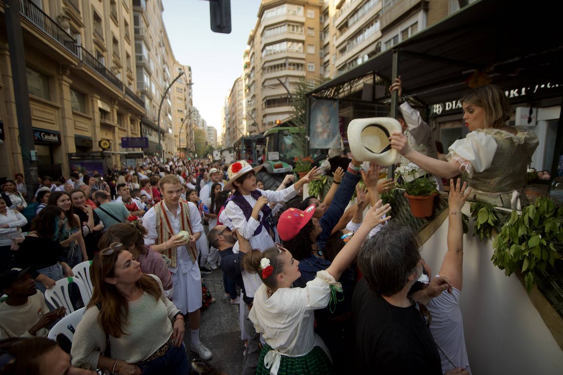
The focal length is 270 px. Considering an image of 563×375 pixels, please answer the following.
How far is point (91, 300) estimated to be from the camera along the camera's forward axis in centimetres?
194

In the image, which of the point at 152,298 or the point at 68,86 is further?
the point at 68,86

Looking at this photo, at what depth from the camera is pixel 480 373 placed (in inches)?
89.3

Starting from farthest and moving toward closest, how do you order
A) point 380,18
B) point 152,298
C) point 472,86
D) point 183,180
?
1. point 380,18
2. point 183,180
3. point 472,86
4. point 152,298

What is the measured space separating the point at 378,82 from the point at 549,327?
5.88 m

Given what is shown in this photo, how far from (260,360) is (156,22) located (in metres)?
59.2

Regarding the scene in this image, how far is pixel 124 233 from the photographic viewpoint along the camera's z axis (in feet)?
8.40

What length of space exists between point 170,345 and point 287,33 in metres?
48.3

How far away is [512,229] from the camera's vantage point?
1.79 m

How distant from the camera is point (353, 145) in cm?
196

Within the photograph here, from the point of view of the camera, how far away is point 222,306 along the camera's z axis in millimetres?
4496

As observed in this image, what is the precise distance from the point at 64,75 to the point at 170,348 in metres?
17.9

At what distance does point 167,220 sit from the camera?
342cm

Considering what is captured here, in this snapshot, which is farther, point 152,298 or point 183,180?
point 183,180

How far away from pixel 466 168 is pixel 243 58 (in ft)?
274

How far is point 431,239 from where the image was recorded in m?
2.75

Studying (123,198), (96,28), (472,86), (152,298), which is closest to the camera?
(152,298)

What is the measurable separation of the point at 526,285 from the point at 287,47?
47851mm

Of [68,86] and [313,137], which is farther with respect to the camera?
[68,86]

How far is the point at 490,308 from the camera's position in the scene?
2.16 m

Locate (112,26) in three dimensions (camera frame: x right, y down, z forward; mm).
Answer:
(-14156, -13566, 22792)

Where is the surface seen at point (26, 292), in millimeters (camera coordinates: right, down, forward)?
(-2228, 916, 2414)

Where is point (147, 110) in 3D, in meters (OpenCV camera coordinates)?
(-18.49, -10.70, 37.54)
